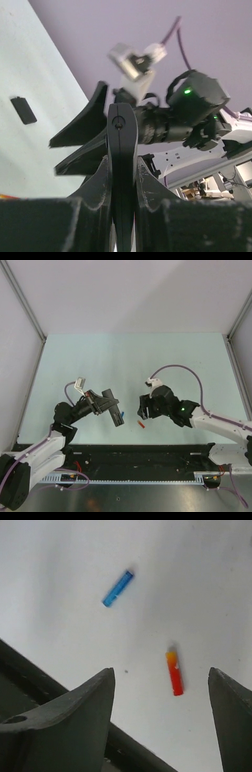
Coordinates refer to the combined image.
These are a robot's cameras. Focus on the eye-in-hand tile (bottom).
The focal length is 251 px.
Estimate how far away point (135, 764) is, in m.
0.28
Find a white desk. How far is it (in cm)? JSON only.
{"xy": [52, 542], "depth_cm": 28.8}
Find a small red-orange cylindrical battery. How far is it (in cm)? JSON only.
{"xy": [175, 672], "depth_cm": 24.5}
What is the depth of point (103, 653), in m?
0.28
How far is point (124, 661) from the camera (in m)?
0.27
